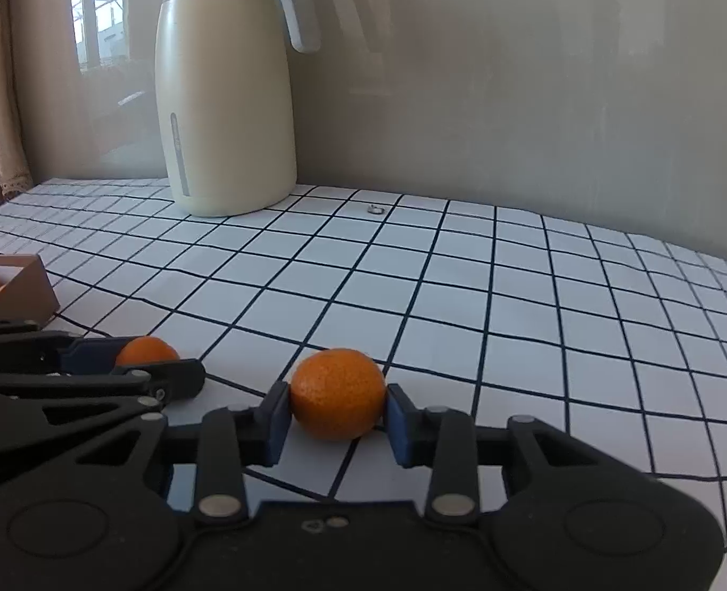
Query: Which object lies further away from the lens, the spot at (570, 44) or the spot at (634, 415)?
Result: The spot at (570, 44)
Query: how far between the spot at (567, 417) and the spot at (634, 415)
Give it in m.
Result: ~0.042 m
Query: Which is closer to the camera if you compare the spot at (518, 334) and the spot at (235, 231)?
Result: The spot at (518, 334)
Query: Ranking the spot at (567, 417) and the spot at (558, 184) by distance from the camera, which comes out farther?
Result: The spot at (558, 184)
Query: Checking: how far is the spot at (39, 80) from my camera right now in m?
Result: ~0.472 m
